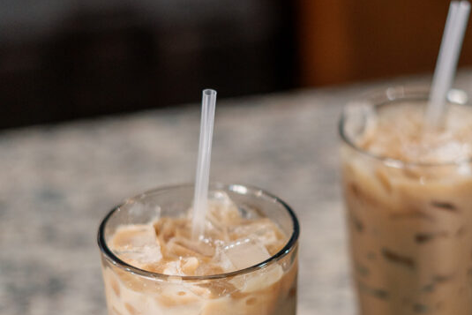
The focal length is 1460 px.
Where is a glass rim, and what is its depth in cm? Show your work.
Position in the image: (199, 278)
Opposite edges: (99, 243), (299, 225)
Apparent size = √((299 − 99)² + (243 − 225)²) = 201 px
Actual size ≈ 8.7 cm
Depth = focal length × actual size ÷ apparent size = 1460 × 8.7 ÷ 201 = 63.2 cm
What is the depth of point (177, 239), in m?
0.649
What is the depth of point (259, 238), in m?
0.650
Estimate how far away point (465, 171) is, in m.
0.698
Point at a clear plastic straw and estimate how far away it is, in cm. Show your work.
Position in the image: (203, 162)
Opposite edges: (196, 236), (211, 90)
Apparent size = √((211 − 196)² + (236 − 90)²) = 147 px
Actual size ≈ 6.4 cm
Depth = focal length × actual size ÷ apparent size = 1460 × 6.4 ÷ 147 = 63.6 cm
